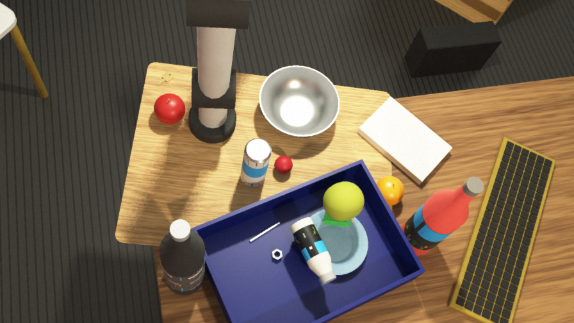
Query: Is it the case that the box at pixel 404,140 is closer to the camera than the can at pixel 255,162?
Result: No.
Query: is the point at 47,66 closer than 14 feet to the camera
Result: Yes.
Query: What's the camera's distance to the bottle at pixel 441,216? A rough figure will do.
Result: 3 feet.
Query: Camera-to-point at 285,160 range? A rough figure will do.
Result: 4 feet.
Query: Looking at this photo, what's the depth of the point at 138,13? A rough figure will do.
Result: 8 feet.
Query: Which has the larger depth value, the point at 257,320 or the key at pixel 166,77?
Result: The key at pixel 166,77.
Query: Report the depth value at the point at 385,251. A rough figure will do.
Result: 4 feet.
